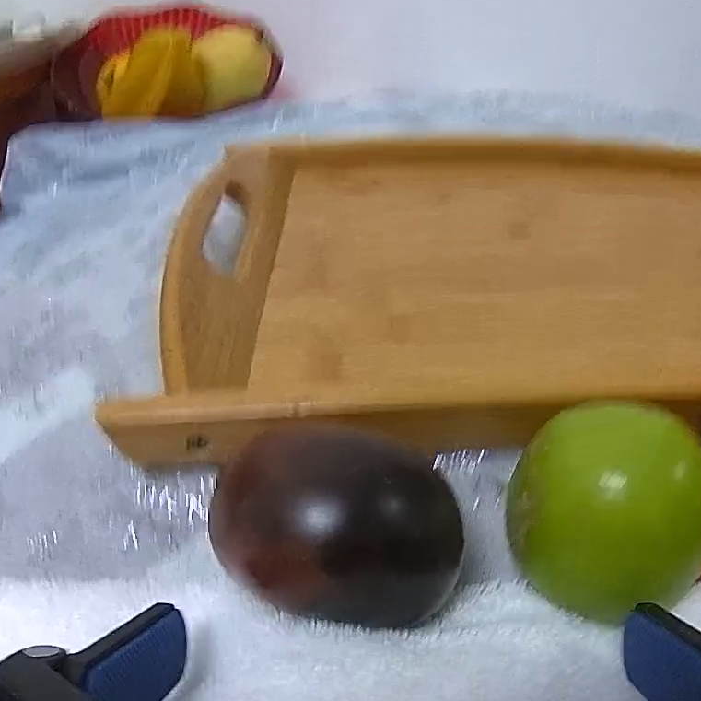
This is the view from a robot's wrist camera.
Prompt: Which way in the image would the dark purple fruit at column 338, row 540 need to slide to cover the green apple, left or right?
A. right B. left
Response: A.

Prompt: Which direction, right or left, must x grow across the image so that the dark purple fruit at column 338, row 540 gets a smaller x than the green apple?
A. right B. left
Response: A.

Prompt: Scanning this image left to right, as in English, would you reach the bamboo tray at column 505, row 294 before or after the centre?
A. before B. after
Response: B.

